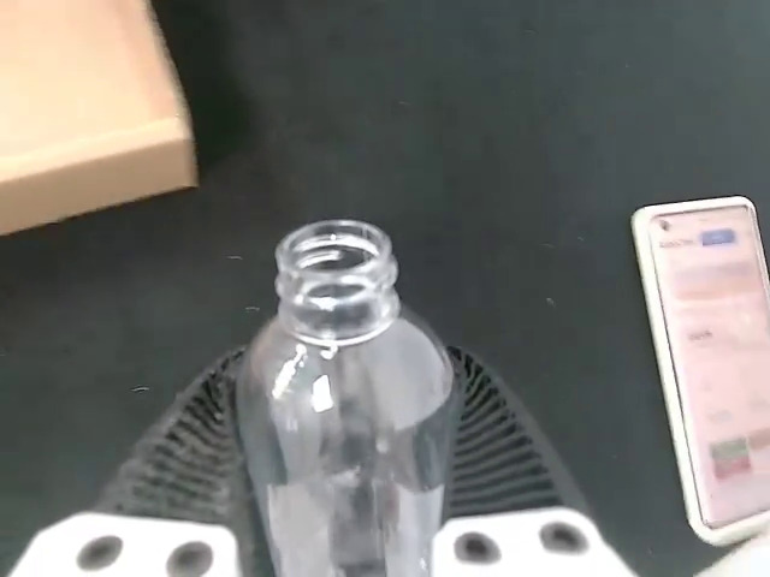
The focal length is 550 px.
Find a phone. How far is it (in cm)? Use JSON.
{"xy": [710, 362], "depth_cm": 26.6}
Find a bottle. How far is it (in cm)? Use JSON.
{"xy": [343, 398], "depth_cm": 10.2}
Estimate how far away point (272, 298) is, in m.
0.223
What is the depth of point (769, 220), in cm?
29.0
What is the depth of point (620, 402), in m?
0.256
